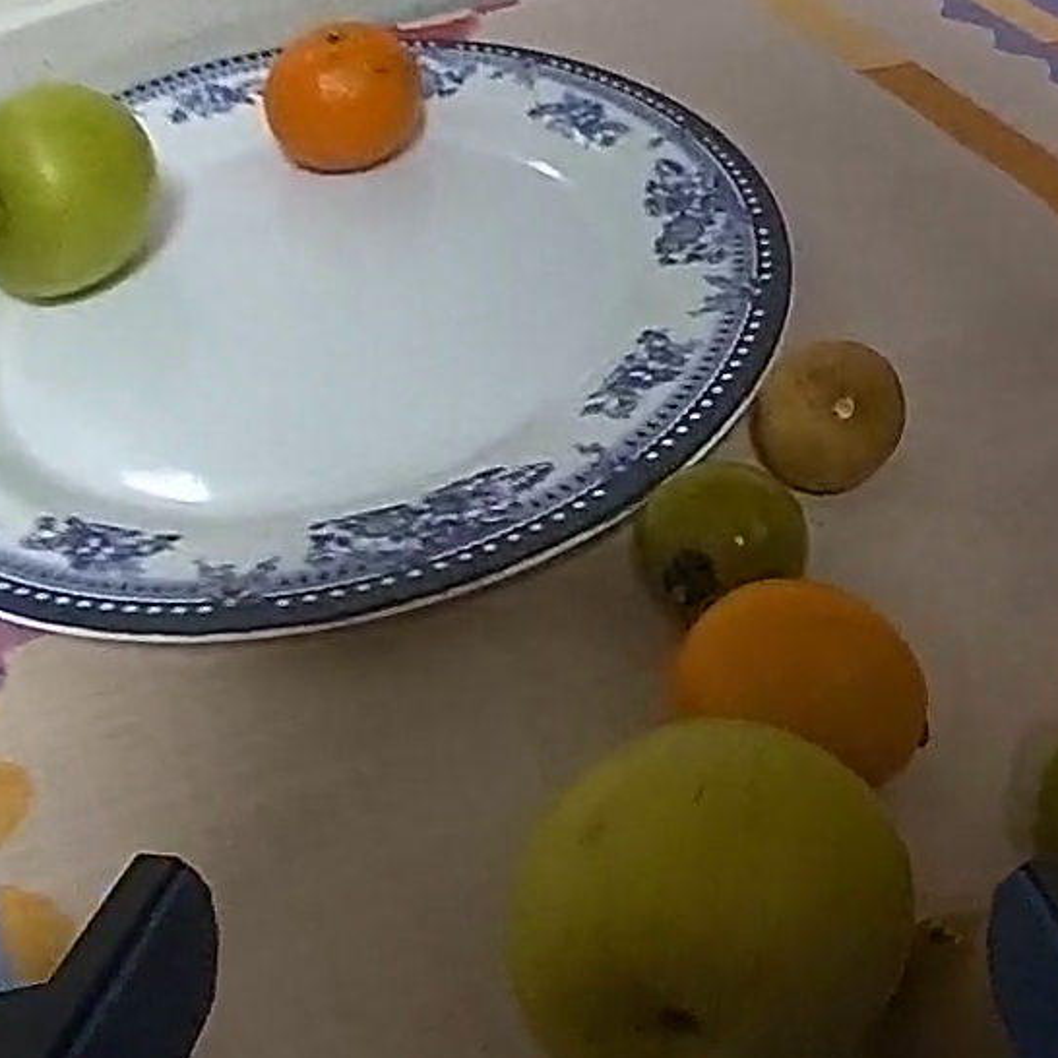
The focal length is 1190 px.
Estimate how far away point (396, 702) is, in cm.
19.0
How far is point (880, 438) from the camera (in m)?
0.21
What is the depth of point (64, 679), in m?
0.19
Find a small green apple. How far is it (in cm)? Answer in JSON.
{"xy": [59, 163], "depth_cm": 23.4}
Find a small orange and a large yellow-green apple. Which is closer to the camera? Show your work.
Small orange: pixel (791, 652), depth ≈ 16.4 cm
Large yellow-green apple: pixel (715, 898), depth ≈ 12.2 cm
Comparison: 12.2 < 16.4
Closer to the camera: large yellow-green apple
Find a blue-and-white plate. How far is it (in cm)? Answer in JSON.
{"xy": [349, 400], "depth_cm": 23.5}
